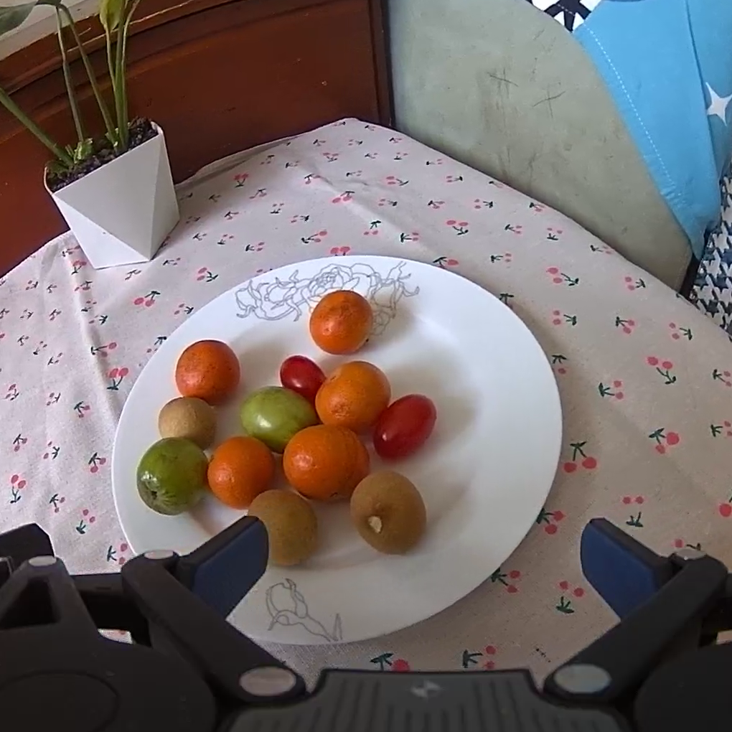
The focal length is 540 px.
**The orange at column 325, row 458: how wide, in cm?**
3.3 centimeters

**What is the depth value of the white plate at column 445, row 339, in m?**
0.262 meters

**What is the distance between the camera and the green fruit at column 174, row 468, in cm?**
19.3 centimeters

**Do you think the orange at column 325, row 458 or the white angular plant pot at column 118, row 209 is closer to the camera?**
the orange

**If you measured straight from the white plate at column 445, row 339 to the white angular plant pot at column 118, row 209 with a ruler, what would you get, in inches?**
9.5 inches

